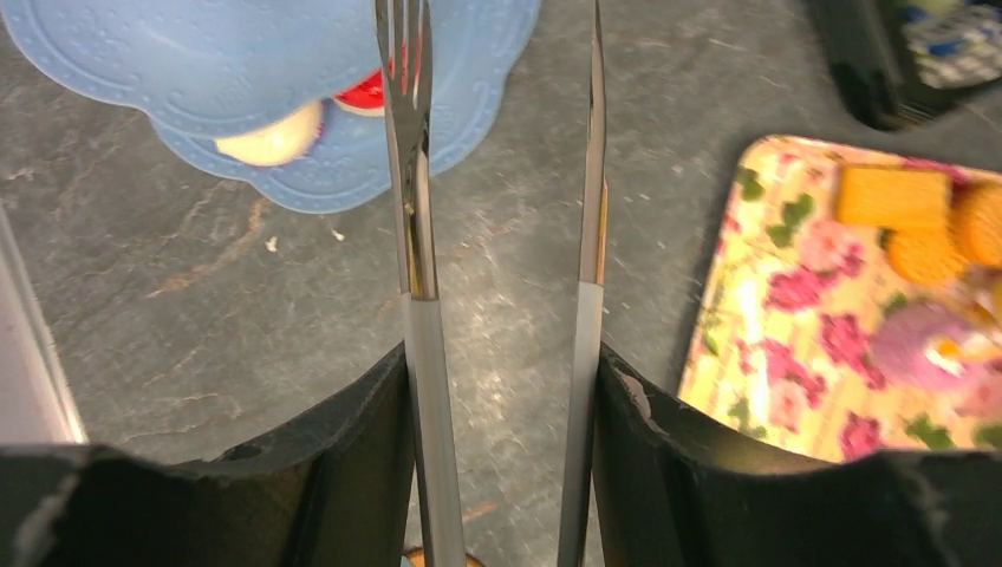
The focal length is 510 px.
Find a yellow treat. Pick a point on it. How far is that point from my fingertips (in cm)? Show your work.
Where the fingertips would meet: pixel (502, 349), depth ≈ 14.9 cm
Yellow treat: pixel (892, 197), depth ≈ 29.7 cm
Forward = object depth - fingertip depth = 29.7 - 14.9 = 14.8 cm
Right of the fingertips ≈ 22.7 cm
Down from the fingertips ≈ -7.0 cm
Straight-line distance = sqrt(forward^2 + right^2 + down^2) = sqrt(14.8^2 + 22.7^2 + (-7.0)^2) = 28.0 cm
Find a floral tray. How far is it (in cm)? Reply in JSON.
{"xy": [805, 289], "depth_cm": 32.3}
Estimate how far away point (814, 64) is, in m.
0.31
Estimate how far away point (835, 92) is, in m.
0.31
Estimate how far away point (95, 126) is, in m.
0.34
